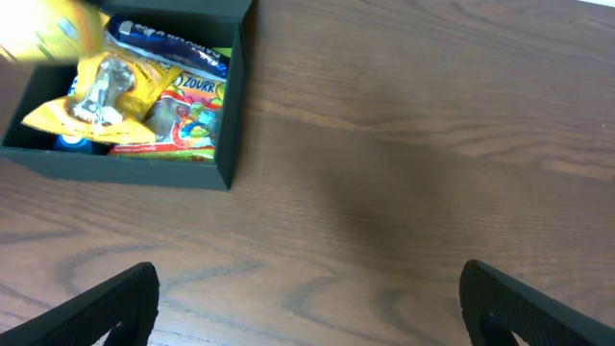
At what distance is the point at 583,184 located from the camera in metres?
0.402

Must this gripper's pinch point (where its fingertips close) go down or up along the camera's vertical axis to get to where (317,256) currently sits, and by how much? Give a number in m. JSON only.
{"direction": "down", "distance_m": 0.058}

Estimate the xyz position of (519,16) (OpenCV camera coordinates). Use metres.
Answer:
(0.355, -0.256, 0.510)

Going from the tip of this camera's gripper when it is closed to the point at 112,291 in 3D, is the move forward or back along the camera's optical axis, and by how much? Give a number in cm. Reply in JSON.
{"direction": "back", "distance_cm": 1.9}

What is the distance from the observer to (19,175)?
0.346 m

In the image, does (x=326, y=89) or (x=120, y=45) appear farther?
(x=326, y=89)

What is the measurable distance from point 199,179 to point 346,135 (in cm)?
18.7

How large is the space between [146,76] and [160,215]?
0.499ft

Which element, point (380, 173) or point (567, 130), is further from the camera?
point (567, 130)

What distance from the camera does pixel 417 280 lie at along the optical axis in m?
0.341

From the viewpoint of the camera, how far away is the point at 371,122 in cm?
40.9

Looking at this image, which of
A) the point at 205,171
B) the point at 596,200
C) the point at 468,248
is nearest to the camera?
the point at 205,171

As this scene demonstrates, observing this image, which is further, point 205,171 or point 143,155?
point 143,155

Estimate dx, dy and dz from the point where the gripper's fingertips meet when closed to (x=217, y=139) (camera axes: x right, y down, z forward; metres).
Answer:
(-0.082, -0.065, 0.200)

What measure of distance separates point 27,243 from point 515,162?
0.578 m

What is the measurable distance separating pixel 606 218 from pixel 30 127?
0.659 meters

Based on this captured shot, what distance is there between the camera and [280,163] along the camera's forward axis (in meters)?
0.377

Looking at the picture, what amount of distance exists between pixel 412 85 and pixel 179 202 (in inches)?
13.54

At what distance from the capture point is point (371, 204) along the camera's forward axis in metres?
0.368

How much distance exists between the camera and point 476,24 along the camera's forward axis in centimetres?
49.5

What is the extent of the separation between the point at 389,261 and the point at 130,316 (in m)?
0.304

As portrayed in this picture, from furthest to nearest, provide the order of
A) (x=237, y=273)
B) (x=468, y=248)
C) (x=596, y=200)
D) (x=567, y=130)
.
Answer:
(x=567, y=130)
(x=596, y=200)
(x=468, y=248)
(x=237, y=273)

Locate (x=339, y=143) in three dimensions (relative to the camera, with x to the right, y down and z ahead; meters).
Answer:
(0.044, -0.035, 0.394)

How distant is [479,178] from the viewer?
15.46 inches

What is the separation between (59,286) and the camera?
309 millimetres

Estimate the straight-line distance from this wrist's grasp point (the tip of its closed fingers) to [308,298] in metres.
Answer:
0.249

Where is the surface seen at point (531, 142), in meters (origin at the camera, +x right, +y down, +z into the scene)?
(0.309, -0.039, 0.420)
